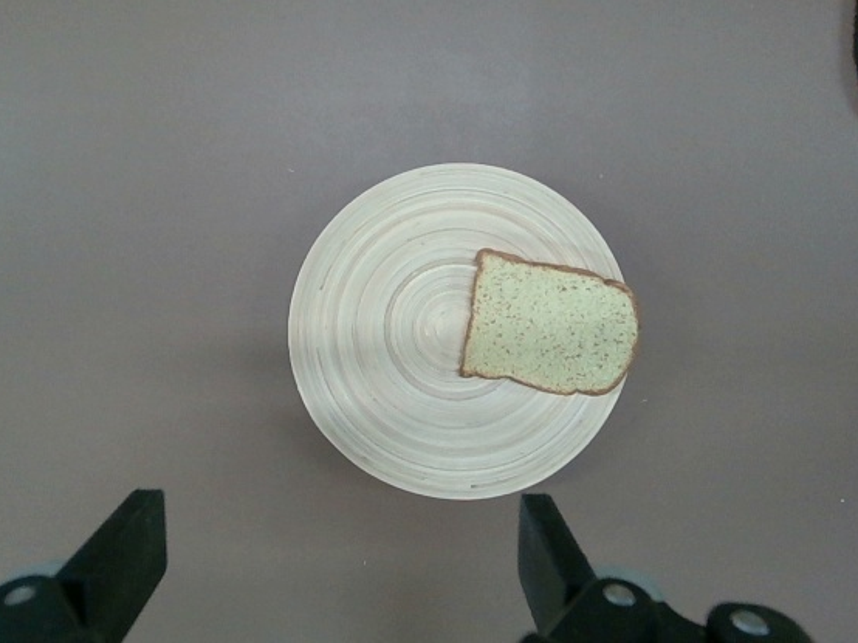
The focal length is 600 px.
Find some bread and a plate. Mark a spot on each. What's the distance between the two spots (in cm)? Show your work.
Bread: pixel (555, 329), depth ≈ 51.0 cm
Plate: pixel (380, 310), depth ≈ 54.8 cm
Gap in the image plane ≈ 15.0 cm
Depth gap = 54.8 - 51.0 = 3.8 cm
Total distance = sqrt(gap in the image plane^2 + depth gap^2) = sqrt(15.0^2 + 3.8^2) = 15.5 cm
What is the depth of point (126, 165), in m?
0.55
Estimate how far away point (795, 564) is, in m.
0.57
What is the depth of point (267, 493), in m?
0.58
